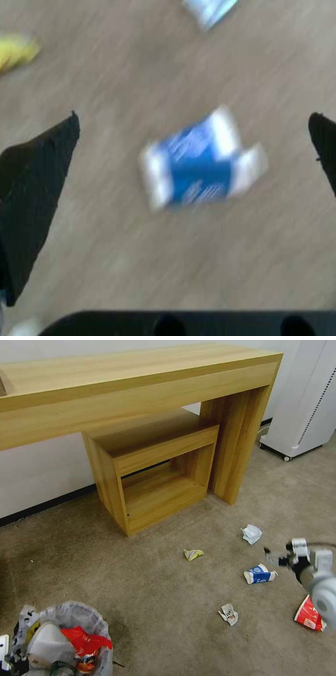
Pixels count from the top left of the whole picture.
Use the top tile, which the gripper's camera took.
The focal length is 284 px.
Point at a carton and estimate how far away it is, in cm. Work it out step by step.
Pixel: (201, 164)
Endpoints: (147, 193), (241, 144)
Span in the image = sqrt((241 - 147)^2 + (193 - 144)^2) = 106 px
Real span: about 12.9 cm
Distance from the camera = focal length * real span / span in the image = 284 * 12.9 / 106 = 34.6 cm
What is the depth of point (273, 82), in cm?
39.4
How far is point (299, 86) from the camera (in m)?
0.392
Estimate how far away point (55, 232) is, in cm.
33.1
